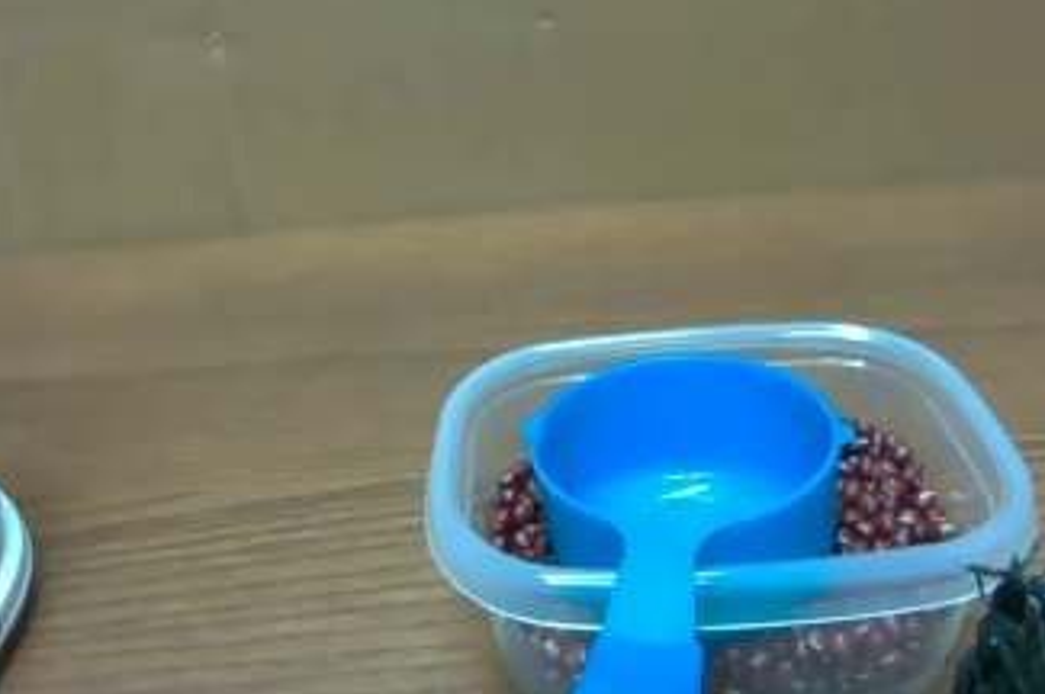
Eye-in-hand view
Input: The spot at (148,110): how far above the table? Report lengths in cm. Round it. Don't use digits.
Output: eight centimetres
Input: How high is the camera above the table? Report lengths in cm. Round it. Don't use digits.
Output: twenty-five centimetres
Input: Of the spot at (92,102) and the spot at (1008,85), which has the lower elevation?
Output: the spot at (1008,85)
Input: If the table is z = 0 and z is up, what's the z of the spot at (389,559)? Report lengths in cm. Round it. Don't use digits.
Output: zero centimetres
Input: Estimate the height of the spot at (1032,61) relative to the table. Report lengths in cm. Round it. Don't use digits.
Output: seven centimetres
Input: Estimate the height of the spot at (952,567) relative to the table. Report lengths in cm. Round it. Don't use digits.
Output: seven centimetres
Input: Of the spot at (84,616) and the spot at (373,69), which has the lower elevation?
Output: the spot at (84,616)
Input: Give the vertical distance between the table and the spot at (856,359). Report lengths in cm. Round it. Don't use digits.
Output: seven centimetres
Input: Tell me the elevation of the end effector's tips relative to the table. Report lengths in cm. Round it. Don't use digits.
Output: eighteen centimetres
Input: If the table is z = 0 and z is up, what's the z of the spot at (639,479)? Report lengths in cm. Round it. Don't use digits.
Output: three centimetres
